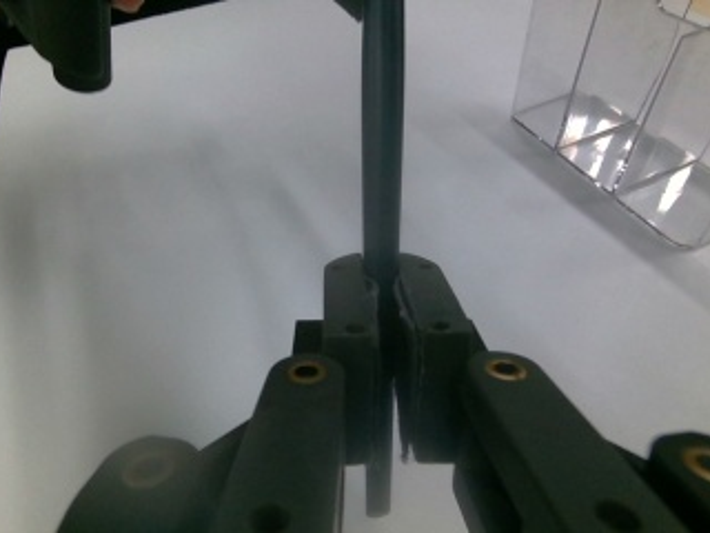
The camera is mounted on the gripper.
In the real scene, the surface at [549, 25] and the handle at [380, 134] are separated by 20.7cm, point to point.
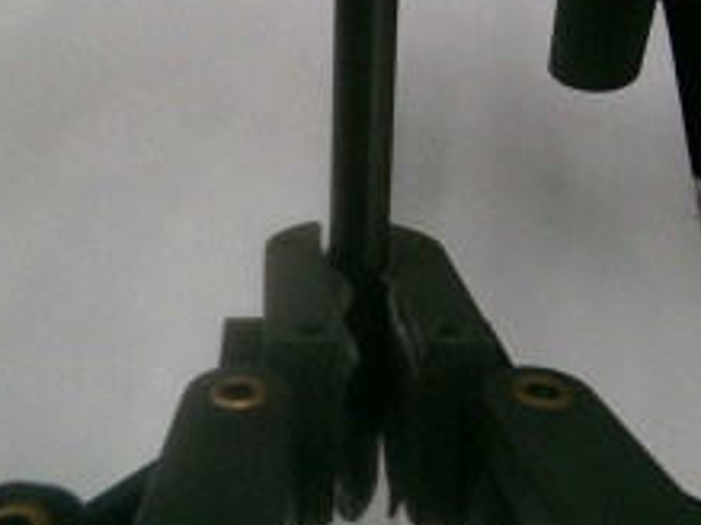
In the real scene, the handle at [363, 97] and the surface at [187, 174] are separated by 14.2cm, point to point.
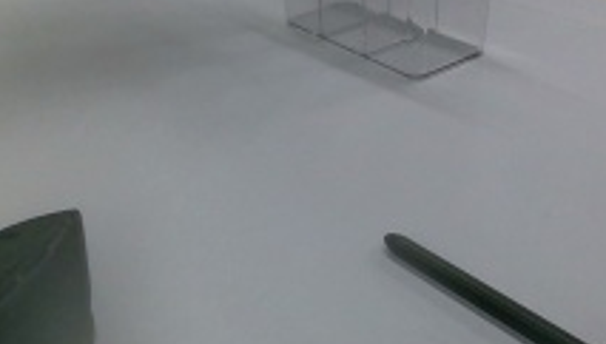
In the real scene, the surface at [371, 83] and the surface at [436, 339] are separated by 17.9cm, point to point.
